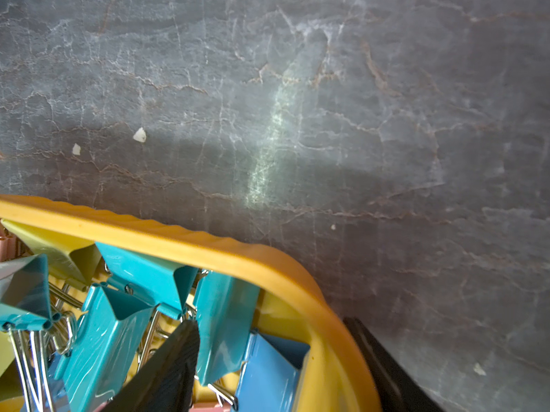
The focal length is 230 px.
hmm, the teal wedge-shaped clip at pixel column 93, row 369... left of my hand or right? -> Left for the teal wedge-shaped clip at pixel column 93, row 369.
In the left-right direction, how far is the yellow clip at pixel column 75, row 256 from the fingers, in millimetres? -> Maybe 107 mm left.
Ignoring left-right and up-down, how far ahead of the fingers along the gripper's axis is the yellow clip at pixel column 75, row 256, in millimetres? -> Around 38 mm forward.
